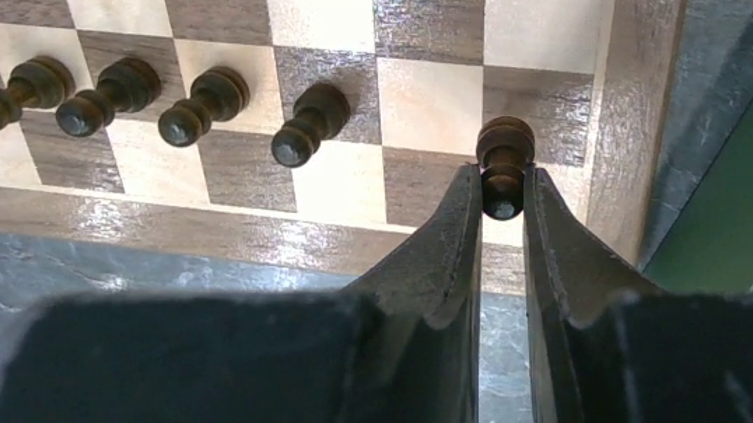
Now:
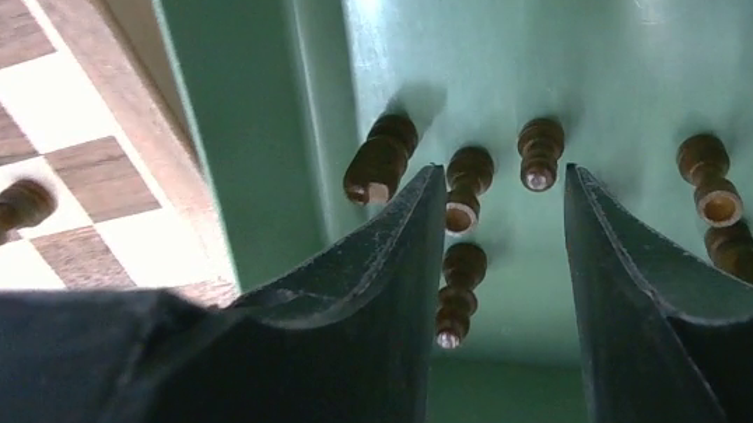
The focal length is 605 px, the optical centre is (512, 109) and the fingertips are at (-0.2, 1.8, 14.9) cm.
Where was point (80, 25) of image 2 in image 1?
out of view
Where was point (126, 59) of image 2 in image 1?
[675, 3]
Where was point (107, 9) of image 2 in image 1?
out of view
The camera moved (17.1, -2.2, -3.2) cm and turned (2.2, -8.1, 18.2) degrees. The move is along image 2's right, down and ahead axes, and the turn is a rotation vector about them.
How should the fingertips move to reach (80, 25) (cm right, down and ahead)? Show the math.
In image 1: out of view, so can't triangulate
Depth by eye ≈ 17.6 cm
Right of the camera = (x − centre x) × depth / focal length = (80 − 512) × 17.6 / 605 = -12.6 cm
Down from the camera = (y − centre y) × depth / focal length = (25 − 109) × 17.6 / 605 = -2.4 cm
From the fingertips = (right, down, depth) − fingertips = (-12.6, -2.4, 17.6) − (-0.2, 1.8, 14.9) = (-12.4, -4.2, 2.7) cm
Between the fingers? no
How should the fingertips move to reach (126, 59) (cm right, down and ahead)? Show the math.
In image 1: (675, 3)
Lens distortion: small
Without the rotation = (675, 3) rotated by (-2.2, 8.1, -18.2) degrees = (728, -39)
Shift in x = 728 − 126 = 602 px
Pixels from centre = 728 − 512 = 216 px
Depth = (focal length × move right − pixels from centre × move ahead) / shift = (605 × 17.1 − 216 × (-3.2)) / 602 = (10345.5 − (-691.2)) / 602 = 11036.7 / 602 = 18.3 cm
Right of the camera = (x − centre x) × depth / focal length = (126 − 512) × 18.3 / 605 = -11.7 cm
Down from the camera = (y − centre y) × depth / focal length = (59 − 109) × 18.3 / 605 = -1.5 cm
From the fingertips = (right, down, depth) − fingertips = (-11.7, -1.5, 18.3) − (-0.2, 1.8, 14.9) = (-11.5, -3.3, 3.4) cm
Between the fingers? no
